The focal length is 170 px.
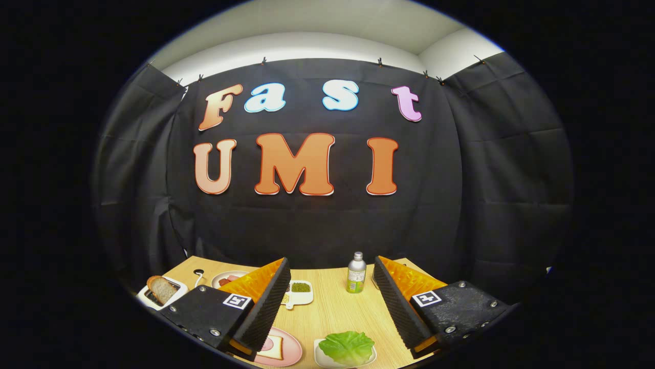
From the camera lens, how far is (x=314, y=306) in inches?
16.58

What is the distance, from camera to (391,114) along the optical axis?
2.557ft

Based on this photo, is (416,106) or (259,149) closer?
(259,149)

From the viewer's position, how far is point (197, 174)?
2.368ft

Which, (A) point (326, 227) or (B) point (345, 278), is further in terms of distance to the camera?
(A) point (326, 227)

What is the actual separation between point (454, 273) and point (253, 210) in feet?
4.303

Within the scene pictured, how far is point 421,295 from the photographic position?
0.211 ft

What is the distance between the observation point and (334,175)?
763mm

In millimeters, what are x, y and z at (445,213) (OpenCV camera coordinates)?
(668, 147, 813)

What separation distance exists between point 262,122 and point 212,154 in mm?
337

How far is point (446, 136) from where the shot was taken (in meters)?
0.810

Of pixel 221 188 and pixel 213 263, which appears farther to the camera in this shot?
pixel 221 188

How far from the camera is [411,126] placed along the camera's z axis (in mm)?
797

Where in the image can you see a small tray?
[321, 360]

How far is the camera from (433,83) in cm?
80.9

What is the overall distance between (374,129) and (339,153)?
23.7 cm

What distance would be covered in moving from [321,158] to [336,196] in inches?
8.28

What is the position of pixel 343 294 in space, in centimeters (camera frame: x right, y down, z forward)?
(4.1, 42.6, 49.9)
